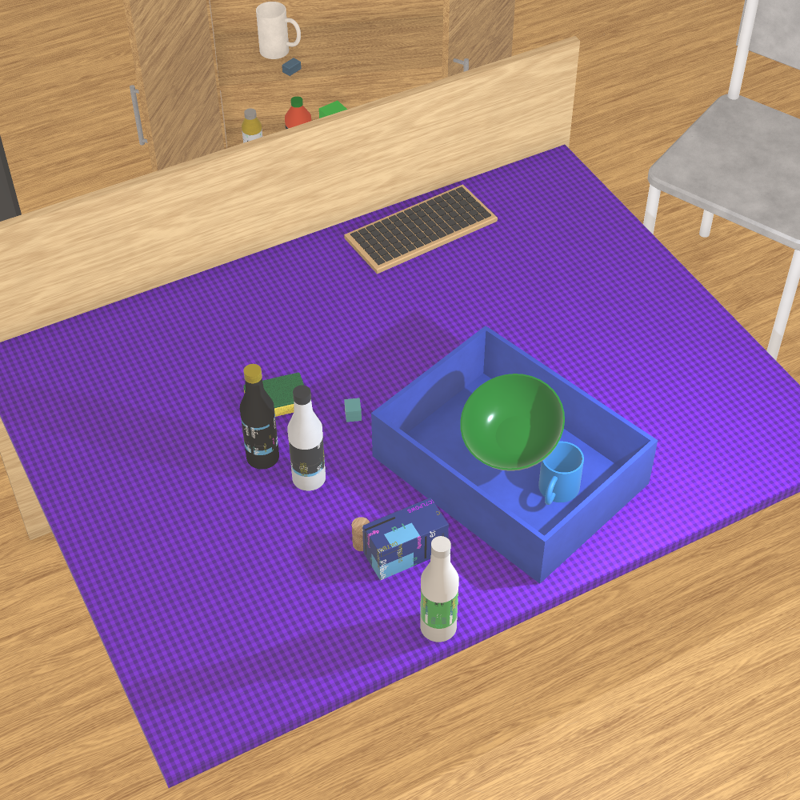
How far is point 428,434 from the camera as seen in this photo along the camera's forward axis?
2.591 meters

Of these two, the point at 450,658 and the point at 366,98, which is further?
the point at 366,98

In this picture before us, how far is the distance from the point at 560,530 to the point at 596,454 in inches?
11.36

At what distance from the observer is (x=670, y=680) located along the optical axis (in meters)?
2.948

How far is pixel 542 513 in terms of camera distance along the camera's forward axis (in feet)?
8.100

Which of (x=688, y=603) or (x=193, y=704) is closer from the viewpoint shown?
(x=193, y=704)

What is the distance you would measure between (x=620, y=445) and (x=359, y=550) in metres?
0.501

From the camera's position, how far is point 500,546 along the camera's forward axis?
2.401m

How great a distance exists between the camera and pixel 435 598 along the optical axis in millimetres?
2204

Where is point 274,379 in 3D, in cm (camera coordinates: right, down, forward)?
(-23.7, -3.8, 264.5)

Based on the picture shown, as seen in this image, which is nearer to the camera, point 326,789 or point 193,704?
point 193,704

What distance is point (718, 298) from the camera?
12.161ft

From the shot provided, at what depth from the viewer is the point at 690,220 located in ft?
12.842

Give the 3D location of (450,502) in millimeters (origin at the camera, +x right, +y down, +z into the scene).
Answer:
(87, 179, 2445)

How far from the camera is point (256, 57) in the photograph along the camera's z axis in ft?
11.267

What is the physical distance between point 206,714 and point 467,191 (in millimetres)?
1329

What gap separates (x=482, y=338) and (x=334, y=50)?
1167mm
